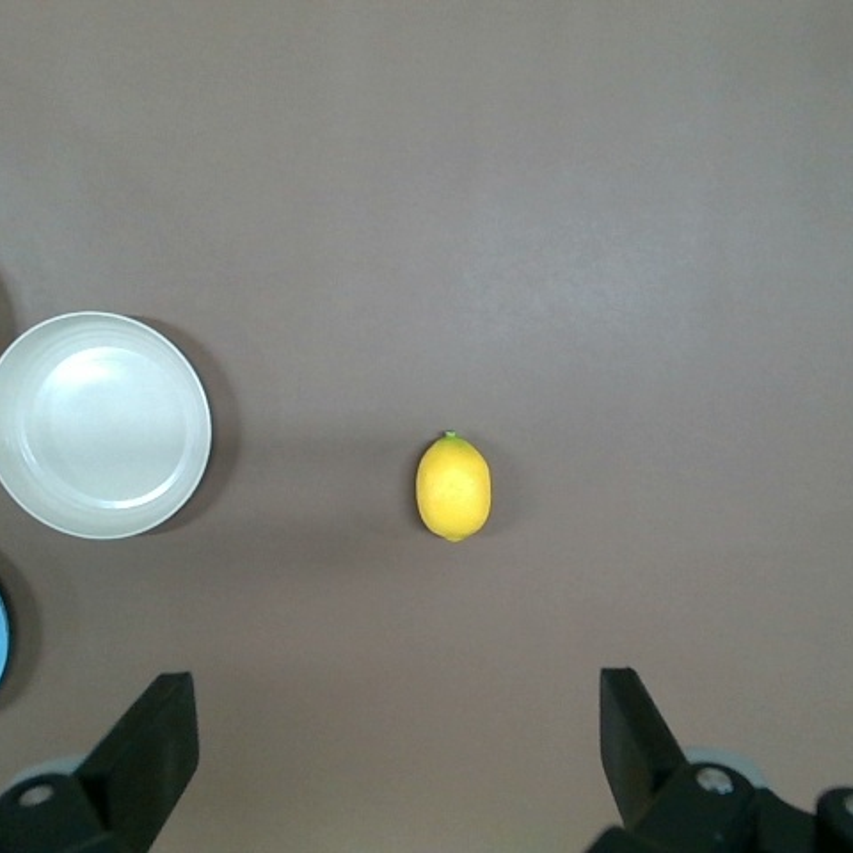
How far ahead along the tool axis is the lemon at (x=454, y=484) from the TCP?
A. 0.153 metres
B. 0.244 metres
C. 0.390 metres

C. 0.390 metres

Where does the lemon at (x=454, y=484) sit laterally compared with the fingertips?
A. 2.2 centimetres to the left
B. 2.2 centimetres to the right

B. 2.2 centimetres to the right

